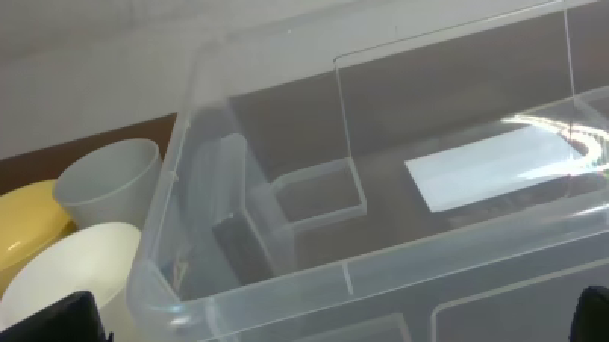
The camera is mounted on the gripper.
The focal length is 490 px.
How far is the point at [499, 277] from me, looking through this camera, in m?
0.164 metres, roughly.

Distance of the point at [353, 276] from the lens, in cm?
14.6 centimetres or so.

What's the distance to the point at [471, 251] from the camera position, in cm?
Around 14.2 centimetres.

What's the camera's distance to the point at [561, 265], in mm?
The depth is 166 millimetres.

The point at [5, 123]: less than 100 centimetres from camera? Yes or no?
Yes

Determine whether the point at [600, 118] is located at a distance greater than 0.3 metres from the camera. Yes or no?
Yes

